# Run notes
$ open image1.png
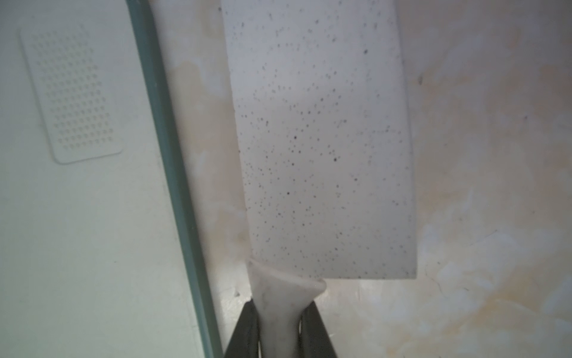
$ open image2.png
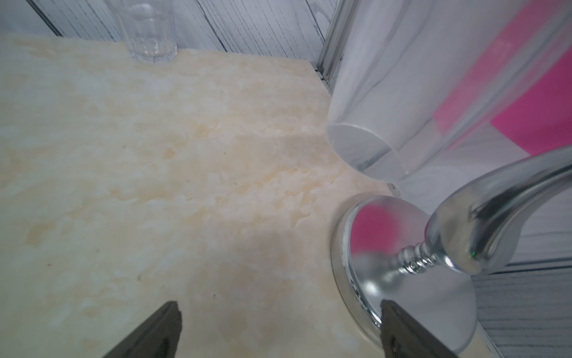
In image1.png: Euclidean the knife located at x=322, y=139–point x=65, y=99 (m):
0.15
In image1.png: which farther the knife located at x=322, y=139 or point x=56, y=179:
point x=56, y=179
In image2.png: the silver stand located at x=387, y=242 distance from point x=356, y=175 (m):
0.09
